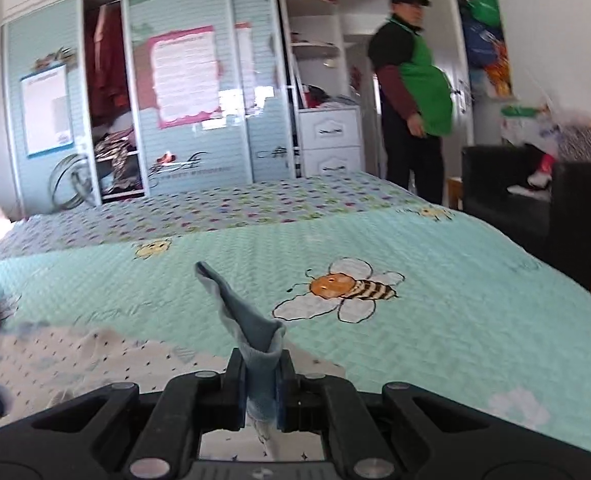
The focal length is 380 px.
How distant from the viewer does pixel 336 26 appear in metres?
2.606

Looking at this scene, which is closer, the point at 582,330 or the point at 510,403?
the point at 510,403

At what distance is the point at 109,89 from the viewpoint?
2.287 m

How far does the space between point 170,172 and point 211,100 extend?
0.542 meters

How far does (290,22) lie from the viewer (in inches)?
97.83

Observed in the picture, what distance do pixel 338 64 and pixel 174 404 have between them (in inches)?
118.93

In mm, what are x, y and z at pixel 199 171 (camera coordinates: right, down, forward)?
(-618, -453, 2405)

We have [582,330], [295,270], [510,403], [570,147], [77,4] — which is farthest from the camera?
[77,4]

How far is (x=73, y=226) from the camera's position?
1189 millimetres

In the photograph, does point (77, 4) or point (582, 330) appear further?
point (77, 4)

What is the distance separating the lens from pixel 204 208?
1.154 metres

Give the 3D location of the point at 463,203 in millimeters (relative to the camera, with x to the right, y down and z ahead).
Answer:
(731, -166, 1544)

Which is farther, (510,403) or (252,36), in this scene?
(252,36)

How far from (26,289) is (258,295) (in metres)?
0.458

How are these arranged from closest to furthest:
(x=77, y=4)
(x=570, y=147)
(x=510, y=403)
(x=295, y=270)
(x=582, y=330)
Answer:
(x=510, y=403) < (x=582, y=330) < (x=295, y=270) < (x=570, y=147) < (x=77, y=4)

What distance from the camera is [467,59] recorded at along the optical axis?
209.1 cm

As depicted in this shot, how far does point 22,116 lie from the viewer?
7.175 ft

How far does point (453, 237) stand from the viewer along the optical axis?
0.590 m

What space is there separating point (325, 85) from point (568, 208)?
2.052 m

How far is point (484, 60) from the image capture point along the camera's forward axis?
6.939 ft

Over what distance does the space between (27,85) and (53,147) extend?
1.854ft

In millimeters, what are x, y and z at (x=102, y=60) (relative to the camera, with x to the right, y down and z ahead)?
(-1300, -1276, 2189)

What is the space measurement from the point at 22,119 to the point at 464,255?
9.702 feet
